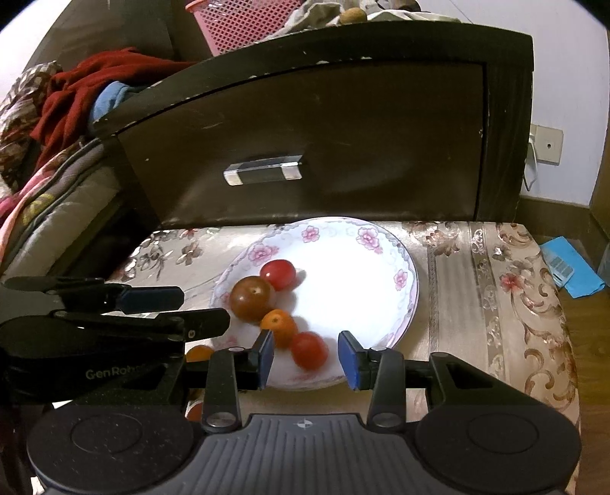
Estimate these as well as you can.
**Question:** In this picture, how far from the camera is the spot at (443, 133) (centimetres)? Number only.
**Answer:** 21.0

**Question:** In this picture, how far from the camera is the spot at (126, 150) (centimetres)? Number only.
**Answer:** 32.1

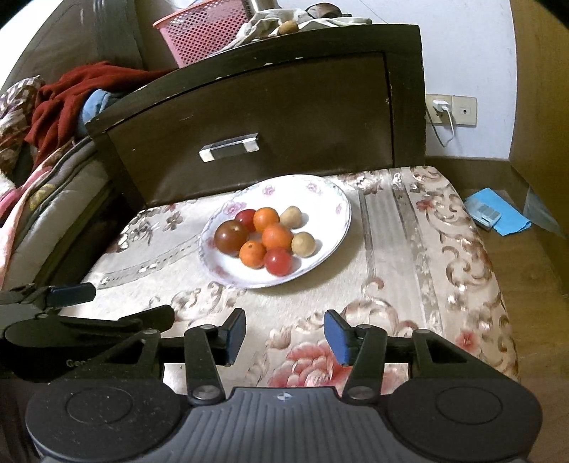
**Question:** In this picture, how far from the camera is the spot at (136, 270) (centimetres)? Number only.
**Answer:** 35.1

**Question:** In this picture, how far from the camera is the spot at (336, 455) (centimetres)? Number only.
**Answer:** 3.8

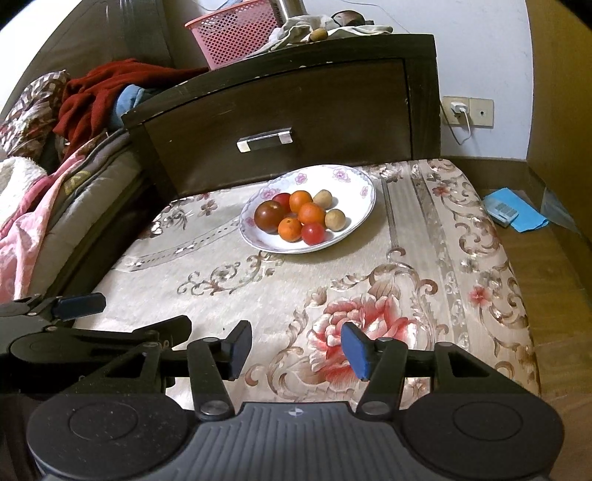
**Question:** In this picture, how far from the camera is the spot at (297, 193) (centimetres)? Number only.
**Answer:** 35.5

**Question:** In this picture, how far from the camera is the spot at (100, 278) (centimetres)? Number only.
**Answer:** 38.2

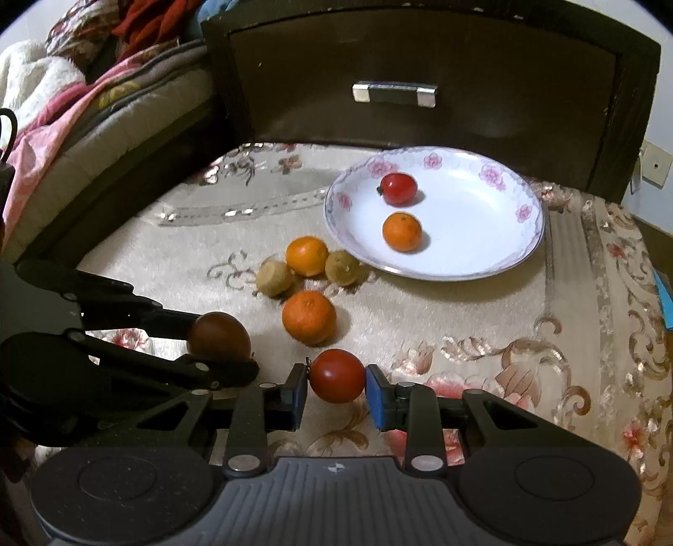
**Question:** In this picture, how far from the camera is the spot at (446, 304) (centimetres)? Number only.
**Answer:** 20.6

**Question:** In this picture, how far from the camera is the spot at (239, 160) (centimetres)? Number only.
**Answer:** 39.0

